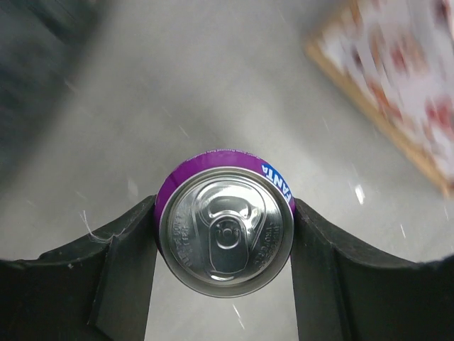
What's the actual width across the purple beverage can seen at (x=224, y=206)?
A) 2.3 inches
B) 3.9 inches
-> A
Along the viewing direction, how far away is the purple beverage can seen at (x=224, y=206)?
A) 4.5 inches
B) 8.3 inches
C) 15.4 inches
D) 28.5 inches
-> A
